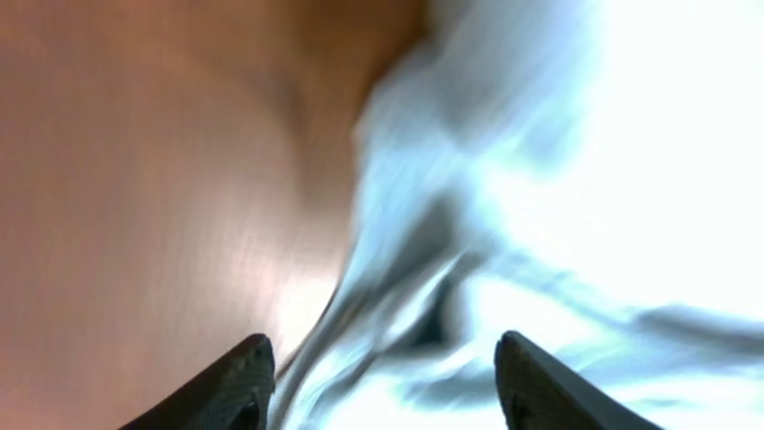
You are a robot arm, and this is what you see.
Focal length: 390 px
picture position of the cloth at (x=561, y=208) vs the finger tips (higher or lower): Higher.
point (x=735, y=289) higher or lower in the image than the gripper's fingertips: Higher.
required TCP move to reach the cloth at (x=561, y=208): Right by 7.7 cm, up by 0.1 cm, forward by 8.3 cm.
